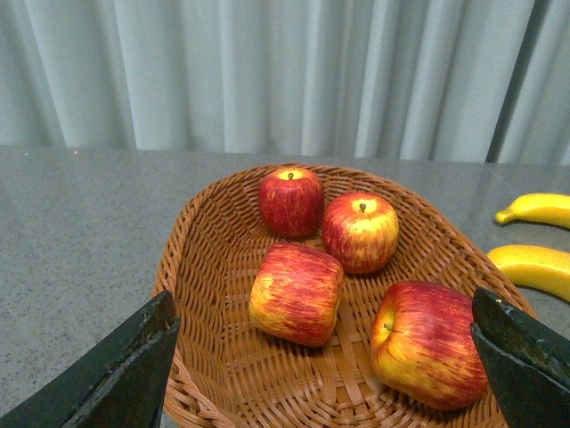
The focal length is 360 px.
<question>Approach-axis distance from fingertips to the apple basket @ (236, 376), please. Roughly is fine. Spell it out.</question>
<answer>Seven centimetres.</answer>
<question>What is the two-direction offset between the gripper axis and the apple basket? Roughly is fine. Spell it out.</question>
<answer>Four centimetres left, fourteen centimetres down.</answer>
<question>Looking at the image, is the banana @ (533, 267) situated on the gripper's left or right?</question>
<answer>Right.</answer>
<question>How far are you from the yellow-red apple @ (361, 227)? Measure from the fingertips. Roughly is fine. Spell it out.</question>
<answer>Twenty centimetres.</answer>
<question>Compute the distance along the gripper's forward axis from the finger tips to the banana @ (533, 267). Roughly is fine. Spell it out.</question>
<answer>Nineteen centimetres.</answer>
